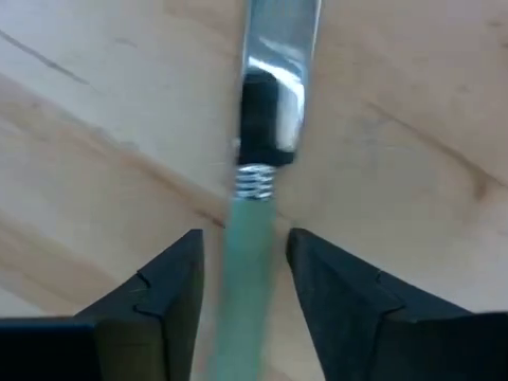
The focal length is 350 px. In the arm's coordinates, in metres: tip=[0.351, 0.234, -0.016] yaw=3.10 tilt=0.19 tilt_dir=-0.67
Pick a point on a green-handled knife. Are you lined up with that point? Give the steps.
Green-handled knife: at (251, 264)
Going straight down, the gripper lands at: (257, 248)
Offset right in the image: about 0.000 m
Offset up in the image: about 0.001 m
Image right, in the arm's axes = (cos(yaw), sin(yaw)) = (cos(3.10), sin(3.10)) = (-0.999, 0.042)
Image up, in the arm's axes = (-sin(yaw), cos(yaw)) = (-0.042, -0.999)
Move = offset right * image right + offset up * image up = 0.000 * (-0.999, 0.042) + 0.001 * (-0.042, -0.999) = (0.000, -0.001) m
Goal = tip + move = (0.351, 0.234) + (0.000, -0.001) = (0.351, 0.233) m
Distance to move = sqrt(0.000^2 + (-0.001)^2) = 0.001 m
Lined up (within 0.02 m)? 0.001 < 0.02, so yes
